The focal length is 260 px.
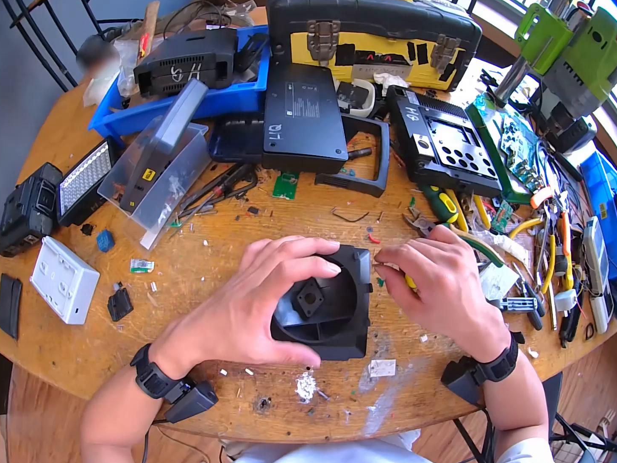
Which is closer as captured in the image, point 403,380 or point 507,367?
point 507,367

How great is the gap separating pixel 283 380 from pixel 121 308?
0.774 ft

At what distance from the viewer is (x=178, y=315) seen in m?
0.280

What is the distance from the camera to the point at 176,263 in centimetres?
30.4

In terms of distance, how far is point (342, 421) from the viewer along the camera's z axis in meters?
0.247

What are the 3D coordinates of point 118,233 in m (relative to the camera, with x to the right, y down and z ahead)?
(-0.282, -0.003, 0.314)

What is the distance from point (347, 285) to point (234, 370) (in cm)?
16.4

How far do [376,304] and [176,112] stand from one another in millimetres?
299

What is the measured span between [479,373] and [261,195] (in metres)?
0.354

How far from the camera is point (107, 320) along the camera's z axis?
27.4 cm

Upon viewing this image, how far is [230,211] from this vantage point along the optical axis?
327 mm

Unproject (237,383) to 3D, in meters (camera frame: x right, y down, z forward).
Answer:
(-0.083, 0.175, 0.258)

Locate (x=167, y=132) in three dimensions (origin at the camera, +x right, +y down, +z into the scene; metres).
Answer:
(-0.124, -0.091, 0.198)

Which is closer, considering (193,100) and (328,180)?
(193,100)

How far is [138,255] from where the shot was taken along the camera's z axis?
0.304 metres

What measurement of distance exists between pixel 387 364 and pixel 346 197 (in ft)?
0.710

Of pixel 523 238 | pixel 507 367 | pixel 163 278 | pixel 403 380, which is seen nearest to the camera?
pixel 507 367

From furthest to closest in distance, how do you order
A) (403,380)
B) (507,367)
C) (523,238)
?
1. (523,238)
2. (403,380)
3. (507,367)

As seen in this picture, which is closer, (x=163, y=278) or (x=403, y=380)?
(x=403, y=380)

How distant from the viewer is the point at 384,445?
0.921ft

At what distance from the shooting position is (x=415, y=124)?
0.321m

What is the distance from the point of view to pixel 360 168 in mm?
353

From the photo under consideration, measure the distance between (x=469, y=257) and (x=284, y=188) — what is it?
0.769ft
